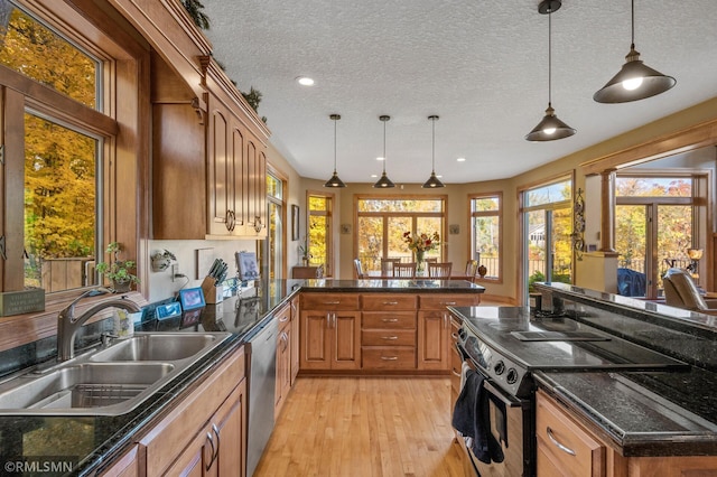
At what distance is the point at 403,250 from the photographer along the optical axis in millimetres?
9055

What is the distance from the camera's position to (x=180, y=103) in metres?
2.23

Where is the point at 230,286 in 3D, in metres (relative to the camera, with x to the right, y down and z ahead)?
(-1.12, 0.42, 3.33)

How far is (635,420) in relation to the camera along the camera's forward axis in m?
1.00

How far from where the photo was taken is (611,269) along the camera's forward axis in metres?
5.27

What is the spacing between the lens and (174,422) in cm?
116

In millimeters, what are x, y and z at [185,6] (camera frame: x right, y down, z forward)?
(-903, -1213, 1986)

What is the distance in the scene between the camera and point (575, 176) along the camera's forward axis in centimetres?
594

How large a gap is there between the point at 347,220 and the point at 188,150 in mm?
6699

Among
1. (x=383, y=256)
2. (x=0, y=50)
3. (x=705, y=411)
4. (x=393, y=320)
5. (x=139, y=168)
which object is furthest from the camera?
(x=383, y=256)

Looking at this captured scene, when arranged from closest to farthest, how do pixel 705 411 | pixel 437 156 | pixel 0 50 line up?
pixel 705 411 → pixel 0 50 → pixel 437 156

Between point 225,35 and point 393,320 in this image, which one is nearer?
point 225,35

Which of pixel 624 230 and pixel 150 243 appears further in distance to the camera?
pixel 624 230

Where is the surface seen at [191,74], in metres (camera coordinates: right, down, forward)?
(-0.87, -0.85, 1.98)

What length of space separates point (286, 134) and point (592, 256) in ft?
15.3

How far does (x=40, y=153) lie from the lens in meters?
1.61

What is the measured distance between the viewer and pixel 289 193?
6793 millimetres

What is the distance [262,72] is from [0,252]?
219cm

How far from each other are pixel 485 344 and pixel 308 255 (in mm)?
6556

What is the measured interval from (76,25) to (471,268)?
5.86 m

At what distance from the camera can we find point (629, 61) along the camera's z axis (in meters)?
1.70

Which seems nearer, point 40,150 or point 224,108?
point 40,150

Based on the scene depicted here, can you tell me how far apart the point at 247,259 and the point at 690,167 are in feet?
22.7
